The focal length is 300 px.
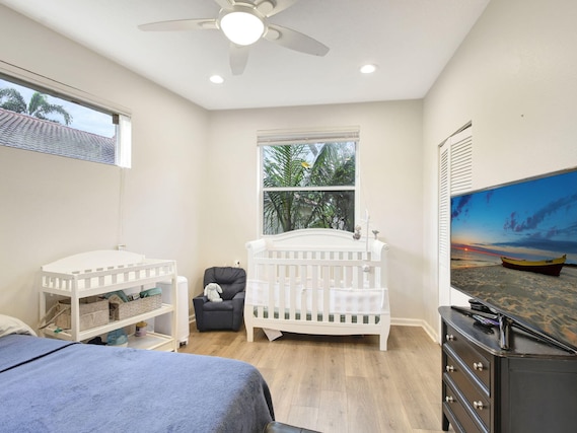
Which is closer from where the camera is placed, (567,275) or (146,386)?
(567,275)

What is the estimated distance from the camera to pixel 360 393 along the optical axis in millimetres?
2047

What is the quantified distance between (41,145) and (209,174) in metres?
1.94

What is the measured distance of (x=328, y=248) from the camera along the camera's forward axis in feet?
11.4

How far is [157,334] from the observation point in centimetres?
269

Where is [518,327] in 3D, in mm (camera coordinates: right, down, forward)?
(974, 466, 1237)

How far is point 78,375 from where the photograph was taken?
46.6 inches

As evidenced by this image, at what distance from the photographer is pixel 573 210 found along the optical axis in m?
0.89

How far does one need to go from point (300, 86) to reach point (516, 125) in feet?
6.59

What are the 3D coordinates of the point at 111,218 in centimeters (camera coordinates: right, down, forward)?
(-150, 2, 253)

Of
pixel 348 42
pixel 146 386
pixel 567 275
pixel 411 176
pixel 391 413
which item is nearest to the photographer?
pixel 567 275

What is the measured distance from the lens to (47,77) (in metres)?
2.06

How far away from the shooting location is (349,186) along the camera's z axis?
3612 millimetres

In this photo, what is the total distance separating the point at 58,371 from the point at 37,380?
7 cm

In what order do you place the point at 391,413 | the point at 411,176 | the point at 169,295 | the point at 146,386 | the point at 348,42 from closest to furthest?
the point at 146,386, the point at 391,413, the point at 348,42, the point at 169,295, the point at 411,176

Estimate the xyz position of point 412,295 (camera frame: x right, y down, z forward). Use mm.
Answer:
(1415, 902, 3358)

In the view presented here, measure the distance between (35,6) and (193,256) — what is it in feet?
8.39

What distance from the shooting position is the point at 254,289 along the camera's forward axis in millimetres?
2991

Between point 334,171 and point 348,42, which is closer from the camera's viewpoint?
point 348,42

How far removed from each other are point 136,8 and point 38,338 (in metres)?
1.99

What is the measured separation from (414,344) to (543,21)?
8.61ft

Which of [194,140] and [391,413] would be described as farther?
[194,140]

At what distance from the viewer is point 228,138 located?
12.5 feet
